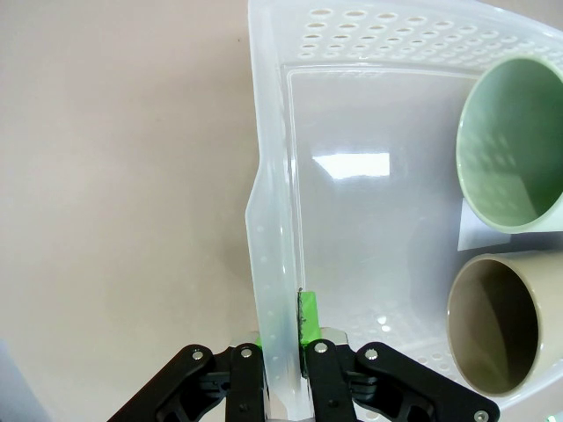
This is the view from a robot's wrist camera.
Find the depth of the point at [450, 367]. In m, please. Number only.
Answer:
0.219
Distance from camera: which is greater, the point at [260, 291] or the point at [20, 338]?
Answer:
point at [20, 338]
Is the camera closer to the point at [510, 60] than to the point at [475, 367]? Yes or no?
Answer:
Yes.
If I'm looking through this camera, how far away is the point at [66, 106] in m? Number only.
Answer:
0.181
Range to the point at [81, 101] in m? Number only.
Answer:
0.180
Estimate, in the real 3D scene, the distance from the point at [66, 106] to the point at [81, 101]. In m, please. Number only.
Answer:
0.015
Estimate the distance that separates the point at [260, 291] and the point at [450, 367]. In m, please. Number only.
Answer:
0.215
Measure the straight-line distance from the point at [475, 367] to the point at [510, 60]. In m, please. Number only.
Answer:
0.178
